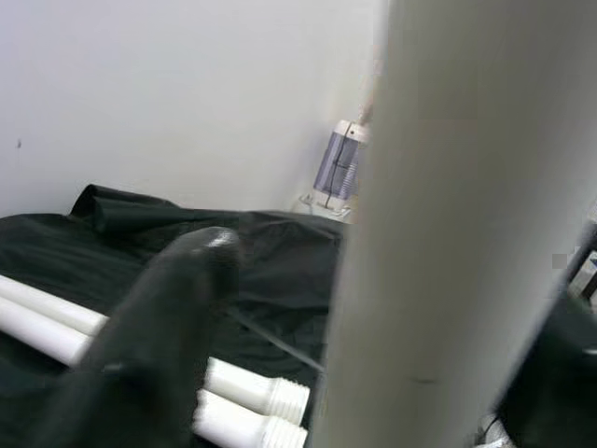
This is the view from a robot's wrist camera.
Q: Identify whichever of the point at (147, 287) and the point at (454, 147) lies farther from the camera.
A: point at (147, 287)
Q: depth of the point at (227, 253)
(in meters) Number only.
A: 0.087
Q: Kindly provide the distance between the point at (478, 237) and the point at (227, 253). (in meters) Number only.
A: 0.056
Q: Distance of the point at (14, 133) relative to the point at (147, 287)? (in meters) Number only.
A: 0.574
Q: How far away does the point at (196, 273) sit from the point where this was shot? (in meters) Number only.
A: 0.076
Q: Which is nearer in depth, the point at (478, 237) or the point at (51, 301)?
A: point at (478, 237)
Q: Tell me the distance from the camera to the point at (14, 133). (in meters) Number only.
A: 0.502
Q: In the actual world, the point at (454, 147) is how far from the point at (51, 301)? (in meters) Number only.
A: 0.550
